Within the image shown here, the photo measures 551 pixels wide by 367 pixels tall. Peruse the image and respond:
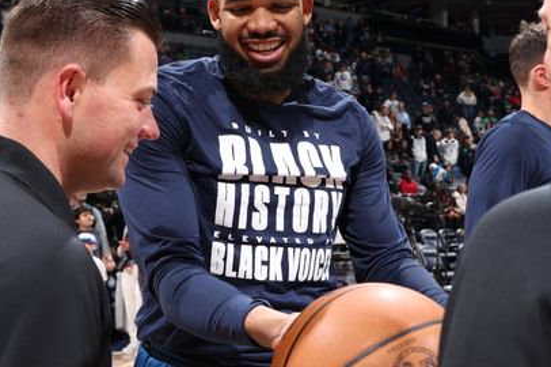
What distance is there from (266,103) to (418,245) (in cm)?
860

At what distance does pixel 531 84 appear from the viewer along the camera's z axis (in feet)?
10.6

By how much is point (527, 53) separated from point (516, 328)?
280 centimetres

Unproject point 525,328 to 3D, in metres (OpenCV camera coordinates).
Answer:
(0.21, 0.12, 0.67)

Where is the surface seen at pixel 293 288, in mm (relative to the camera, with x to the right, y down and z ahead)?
(46, 261, 1995)

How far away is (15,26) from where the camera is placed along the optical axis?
139 centimetres

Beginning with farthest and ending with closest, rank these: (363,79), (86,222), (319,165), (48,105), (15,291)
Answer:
(363,79) > (86,222) > (319,165) > (48,105) > (15,291)

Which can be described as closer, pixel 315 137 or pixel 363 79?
pixel 315 137

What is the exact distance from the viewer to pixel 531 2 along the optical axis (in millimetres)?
27049

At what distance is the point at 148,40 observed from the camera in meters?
1.47

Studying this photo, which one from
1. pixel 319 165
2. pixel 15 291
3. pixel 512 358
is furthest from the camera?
pixel 319 165

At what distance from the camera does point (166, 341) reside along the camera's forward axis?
1989 mm

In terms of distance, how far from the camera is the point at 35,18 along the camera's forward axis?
1.39 meters

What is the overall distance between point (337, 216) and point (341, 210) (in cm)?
8

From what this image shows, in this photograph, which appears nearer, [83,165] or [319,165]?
[83,165]

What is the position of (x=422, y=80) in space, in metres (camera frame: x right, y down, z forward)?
(4.27, -2.97, 22.95)

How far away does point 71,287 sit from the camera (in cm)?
109

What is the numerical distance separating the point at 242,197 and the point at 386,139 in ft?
42.5

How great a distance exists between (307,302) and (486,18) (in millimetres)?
29144

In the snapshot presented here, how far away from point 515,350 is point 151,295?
55.7 inches

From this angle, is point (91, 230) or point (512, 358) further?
point (91, 230)

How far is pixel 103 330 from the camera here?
117 cm

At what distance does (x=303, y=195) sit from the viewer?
1.99 meters
